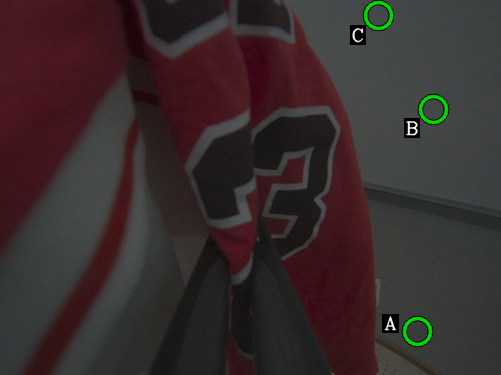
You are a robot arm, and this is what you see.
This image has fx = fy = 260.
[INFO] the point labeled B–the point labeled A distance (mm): 499
